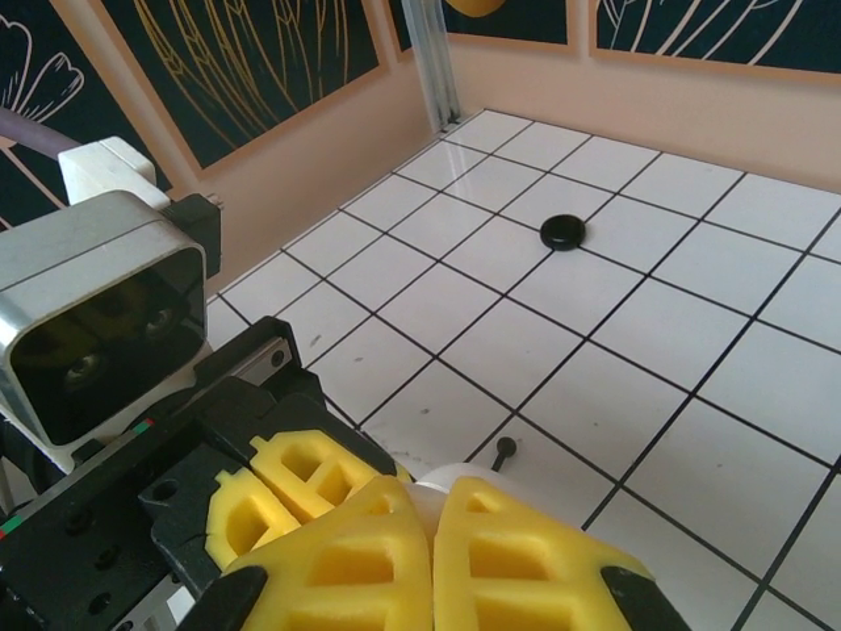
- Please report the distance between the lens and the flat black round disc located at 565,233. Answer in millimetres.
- Roughly 555 millimetres.
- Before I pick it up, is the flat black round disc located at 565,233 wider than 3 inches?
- Nope.
